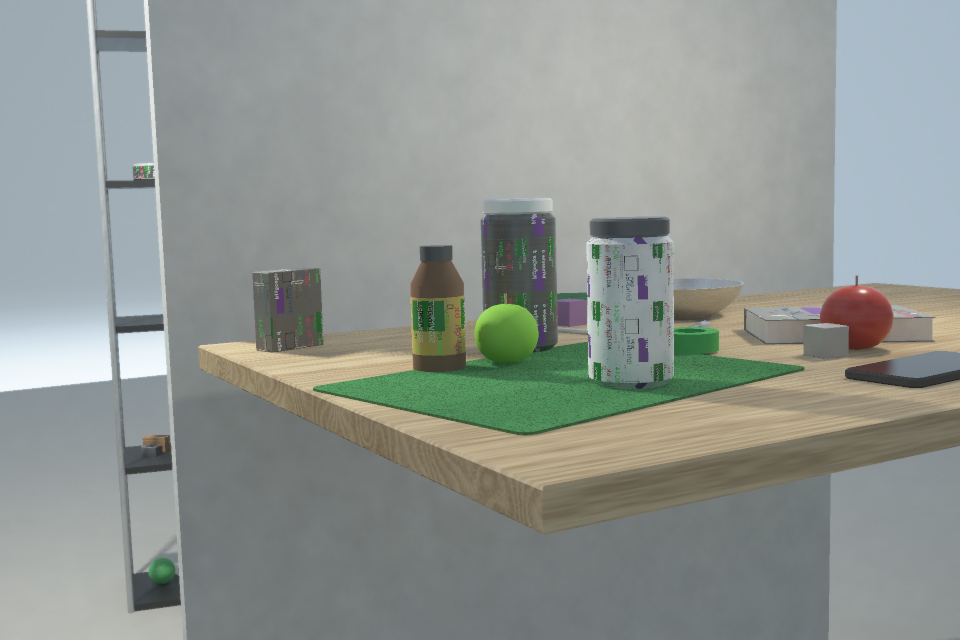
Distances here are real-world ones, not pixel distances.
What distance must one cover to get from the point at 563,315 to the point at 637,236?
1.469 ft

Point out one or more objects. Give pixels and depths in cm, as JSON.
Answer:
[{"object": "bottle", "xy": [437, 312], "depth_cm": 95.9}]

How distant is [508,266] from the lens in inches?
41.45

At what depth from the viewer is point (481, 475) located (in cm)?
64.7

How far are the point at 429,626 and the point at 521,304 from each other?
2.089 feet

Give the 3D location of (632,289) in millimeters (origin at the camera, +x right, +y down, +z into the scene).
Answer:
(121, -24, 843)

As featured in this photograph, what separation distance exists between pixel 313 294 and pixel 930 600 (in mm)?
1596

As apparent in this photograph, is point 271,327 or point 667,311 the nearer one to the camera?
point 667,311

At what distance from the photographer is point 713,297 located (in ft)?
4.19

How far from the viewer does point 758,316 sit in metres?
1.13

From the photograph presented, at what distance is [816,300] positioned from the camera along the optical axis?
59.08 inches

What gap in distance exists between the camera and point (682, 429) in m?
0.72

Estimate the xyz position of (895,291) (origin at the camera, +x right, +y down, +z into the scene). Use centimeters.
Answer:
(62.2, -4.3, 159.6)

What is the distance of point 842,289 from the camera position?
103.8 centimetres

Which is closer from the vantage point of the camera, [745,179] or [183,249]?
[183,249]

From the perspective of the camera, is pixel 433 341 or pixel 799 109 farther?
pixel 799 109

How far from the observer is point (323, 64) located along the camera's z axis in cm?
134.6

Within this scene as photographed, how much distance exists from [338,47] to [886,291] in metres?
0.88
